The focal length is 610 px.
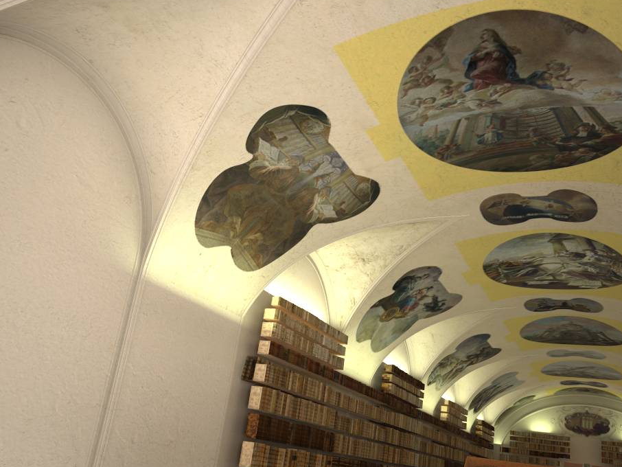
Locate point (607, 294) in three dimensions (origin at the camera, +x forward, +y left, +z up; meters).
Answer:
(17.98, -8.85, -1.83)

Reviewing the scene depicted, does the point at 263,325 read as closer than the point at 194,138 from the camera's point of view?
No

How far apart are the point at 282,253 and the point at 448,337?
11567 millimetres

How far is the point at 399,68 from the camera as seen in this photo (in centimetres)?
933

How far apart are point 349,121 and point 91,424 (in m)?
6.31

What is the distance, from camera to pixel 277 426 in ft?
41.6

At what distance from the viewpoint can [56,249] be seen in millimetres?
8618

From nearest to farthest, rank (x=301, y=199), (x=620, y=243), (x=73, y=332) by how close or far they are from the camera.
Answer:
(x=73, y=332) < (x=301, y=199) < (x=620, y=243)

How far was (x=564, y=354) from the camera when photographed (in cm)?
2675

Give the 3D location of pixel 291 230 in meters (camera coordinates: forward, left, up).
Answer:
(12.40, 0.40, 0.06)

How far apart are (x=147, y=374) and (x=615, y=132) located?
28.6 feet

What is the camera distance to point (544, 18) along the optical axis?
26.5 ft

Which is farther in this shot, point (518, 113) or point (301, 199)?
point (301, 199)

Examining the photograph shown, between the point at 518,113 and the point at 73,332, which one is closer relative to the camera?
the point at 73,332

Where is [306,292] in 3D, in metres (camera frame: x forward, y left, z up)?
(15.55, 0.11, -1.52)

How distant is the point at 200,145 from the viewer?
9607 millimetres

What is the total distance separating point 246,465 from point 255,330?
112 inches

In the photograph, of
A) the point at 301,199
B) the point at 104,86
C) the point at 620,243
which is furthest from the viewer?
the point at 620,243

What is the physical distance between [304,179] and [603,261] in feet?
29.1

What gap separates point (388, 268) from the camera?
615 inches

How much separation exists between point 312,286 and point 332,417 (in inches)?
132

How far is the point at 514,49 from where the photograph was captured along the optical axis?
8.75m

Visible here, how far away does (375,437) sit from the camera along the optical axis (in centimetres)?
1794
